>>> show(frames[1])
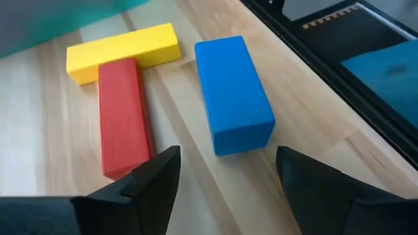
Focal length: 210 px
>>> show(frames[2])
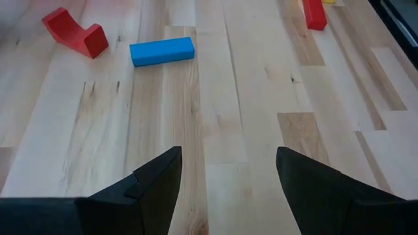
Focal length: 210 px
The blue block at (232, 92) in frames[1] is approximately 1.1 inches in width.
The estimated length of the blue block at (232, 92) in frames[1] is 2.5 inches.
